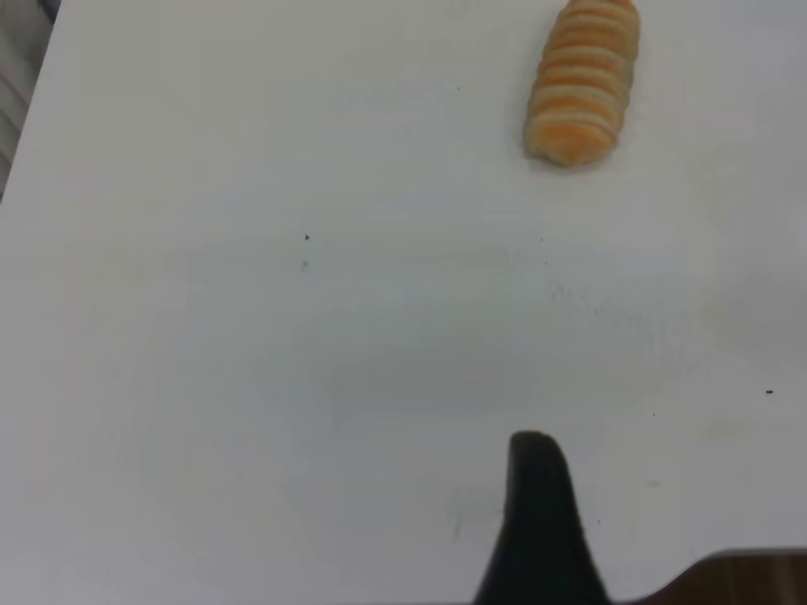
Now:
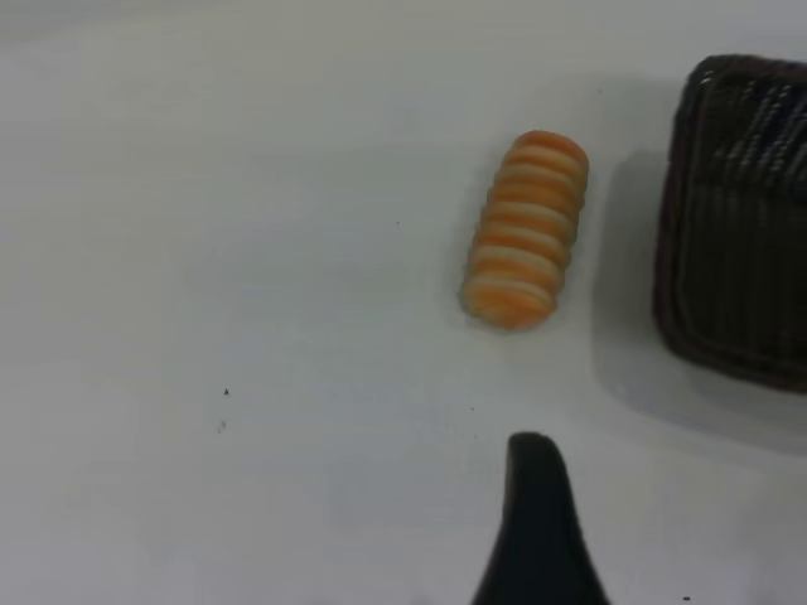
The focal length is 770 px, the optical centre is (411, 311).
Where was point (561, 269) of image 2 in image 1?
[621, 108]
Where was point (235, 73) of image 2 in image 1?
out of view
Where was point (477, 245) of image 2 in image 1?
[536, 92]
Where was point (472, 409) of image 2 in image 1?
[541, 240]
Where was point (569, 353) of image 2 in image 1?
[634, 188]
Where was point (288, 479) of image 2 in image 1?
[369, 306]
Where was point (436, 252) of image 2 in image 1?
[498, 109]
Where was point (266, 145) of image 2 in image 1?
[331, 29]
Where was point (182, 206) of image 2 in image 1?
[257, 83]
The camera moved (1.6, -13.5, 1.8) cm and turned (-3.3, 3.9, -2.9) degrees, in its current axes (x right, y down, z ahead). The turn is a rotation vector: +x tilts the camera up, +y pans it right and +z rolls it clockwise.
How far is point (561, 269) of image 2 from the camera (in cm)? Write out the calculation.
Match in image 1: (621, 108)
Lens distortion: small
With the camera's turn undone = (621, 108) rotated by (3.3, -3.9, 2.9) degrees = (580, 73)
Disparity in y = 73 − 269 = -196 px
Pixels from centre = 73 − 311 = -238 px
Depth = (focal length × move down − pixels from centre × move ahead) / disparity = (770 × (-13.5) − (-238) × 1.8) / (-196) = (-10395 − (-428.4)) / (-196) = -9966.6 / (-196) = 50.9 cm
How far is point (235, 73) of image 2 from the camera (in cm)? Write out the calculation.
Match in image 1: out of view, so can't triangulate
Depth ≈ 58.2 cm
